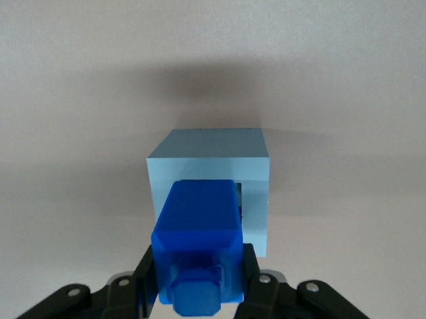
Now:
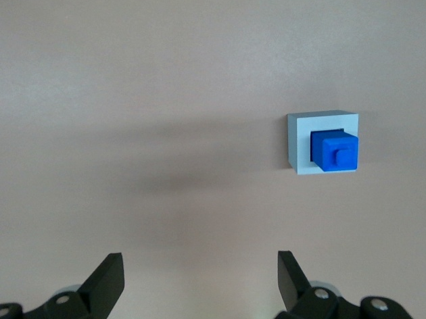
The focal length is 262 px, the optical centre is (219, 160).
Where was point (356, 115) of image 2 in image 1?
[266, 160]
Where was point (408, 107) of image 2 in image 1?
[387, 129]
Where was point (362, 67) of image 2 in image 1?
[307, 49]
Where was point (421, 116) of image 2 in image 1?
[409, 147]
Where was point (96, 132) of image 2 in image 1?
out of view
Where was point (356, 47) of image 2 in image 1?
[296, 7]
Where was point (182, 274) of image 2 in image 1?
out of view
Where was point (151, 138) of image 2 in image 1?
out of view
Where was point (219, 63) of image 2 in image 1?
[38, 28]
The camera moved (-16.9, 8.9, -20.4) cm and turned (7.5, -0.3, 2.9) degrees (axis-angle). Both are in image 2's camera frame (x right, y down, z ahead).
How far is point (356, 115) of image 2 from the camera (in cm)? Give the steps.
Match in image 1: (266, 160)
Lens distortion: small
Without the rotation = (266, 160) rotated by (-7.5, 0.3, -2.9) degrees = (269, 192)
Shift in x = 269 - 356 = -87 px
Pixels from centre = 269 - 219 = 50 px
Depth = (focal length * move right - pixels from centre * move ahead) / shift = (262 * (-16.9) - 50 * (-20.4)) / (-87) = (-4427.8 - (-1020)) / (-87) = -3407.8 / (-87) = 39.2 cm
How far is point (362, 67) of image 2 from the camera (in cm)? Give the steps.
Match in image 1: (307, 49)
Lens distortion: small
Without the rotation = (307, 49) rotated by (-7.5, 0.3, -2.9) degrees = (300, 83)
Shift in x = 300 - 362 = -62 px
Pixels from centre = 300 - 219 = 81 px
Depth = (focal length * move right - pixels from centre * move ahead) / shift = (262 * (-16.9) - 81 * (-20.4)) / (-62) = (-4427.8 - (-1652.4)) / (-62) = -2775.4 / (-62) = 44.8 cm
